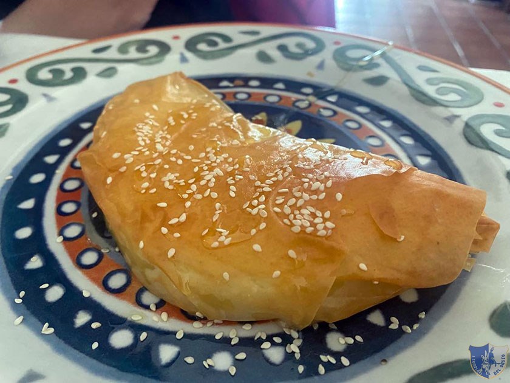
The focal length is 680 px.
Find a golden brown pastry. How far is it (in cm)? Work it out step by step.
Pixel: (267, 213)
Endpoints: (82, 164), (486, 249)
Size in the image = sqrt((486 - 82)^2 + (249 - 164)^2) = 413 px
Actual size: about 15.5 cm
Distance from the camera = focal length * actual size / size in the image = 680 * 15.5 / 413 = 25.5 cm
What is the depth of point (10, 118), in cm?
34.1
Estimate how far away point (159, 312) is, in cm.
25.8
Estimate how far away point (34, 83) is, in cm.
36.6
